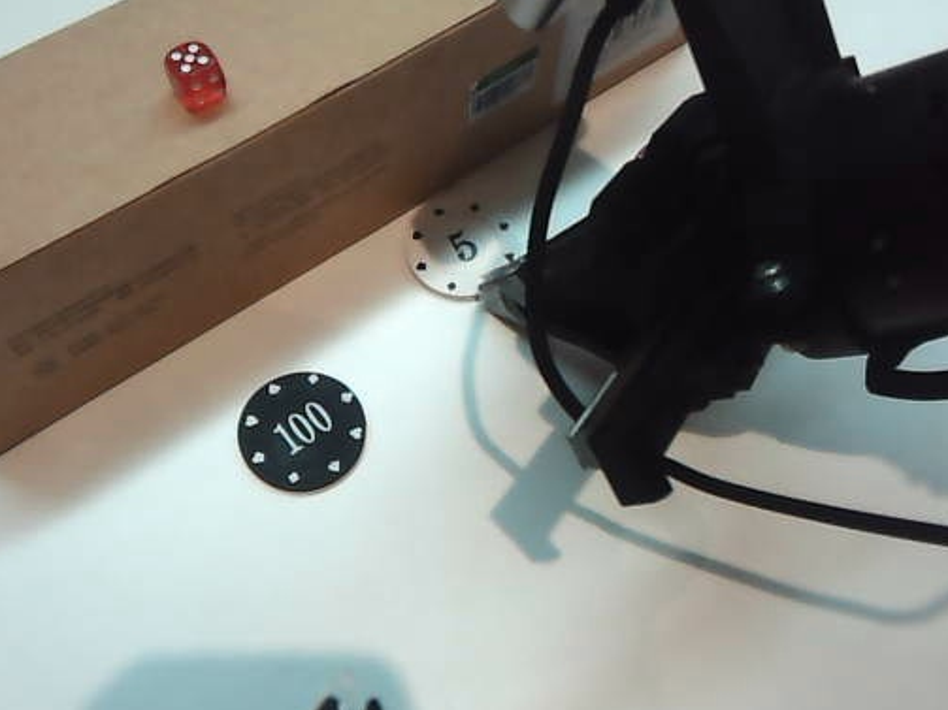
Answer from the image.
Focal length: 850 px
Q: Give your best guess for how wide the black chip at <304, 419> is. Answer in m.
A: 0.038m.
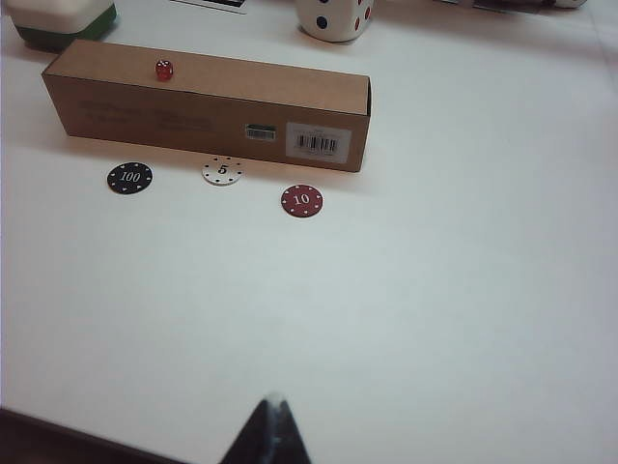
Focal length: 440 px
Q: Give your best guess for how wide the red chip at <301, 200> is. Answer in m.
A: 0.038m.
